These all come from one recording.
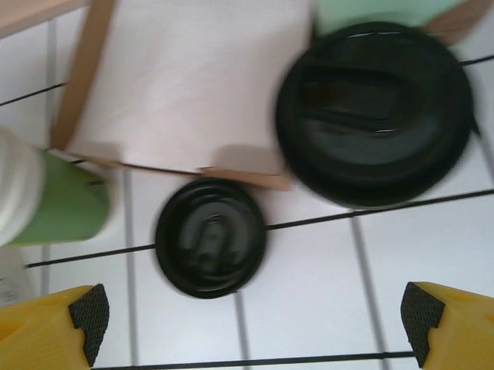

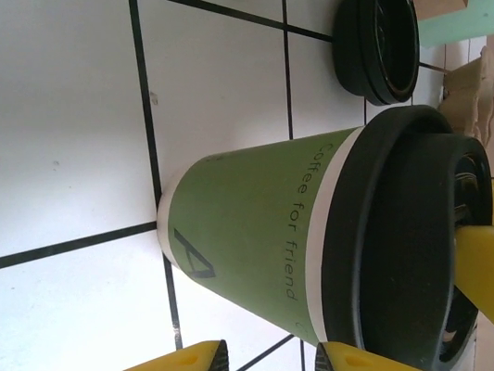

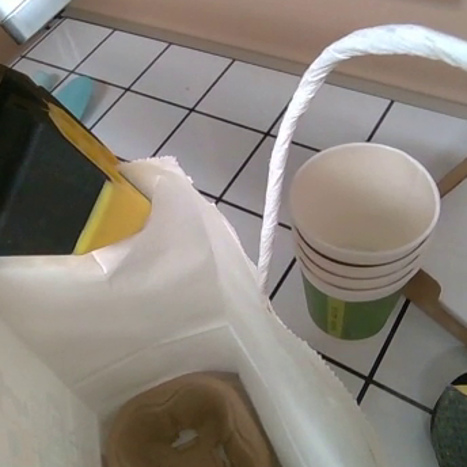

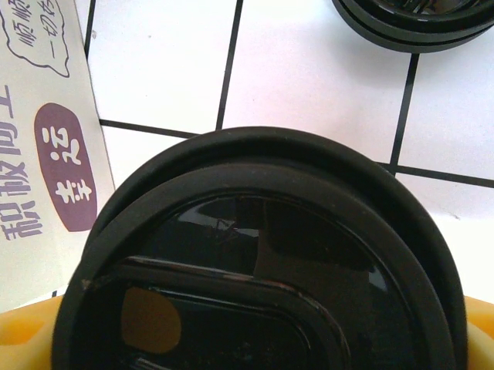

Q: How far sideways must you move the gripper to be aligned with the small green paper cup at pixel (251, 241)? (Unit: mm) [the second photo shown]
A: 6 to the left
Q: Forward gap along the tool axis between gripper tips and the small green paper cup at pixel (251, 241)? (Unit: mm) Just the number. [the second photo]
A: 33
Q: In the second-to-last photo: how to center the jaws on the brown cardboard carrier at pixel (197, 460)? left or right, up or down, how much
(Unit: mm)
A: 23 to the right and 260 down
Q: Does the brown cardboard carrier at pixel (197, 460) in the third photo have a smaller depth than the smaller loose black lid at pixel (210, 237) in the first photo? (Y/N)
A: N.
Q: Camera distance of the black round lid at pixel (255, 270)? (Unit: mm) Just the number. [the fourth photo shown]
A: 57
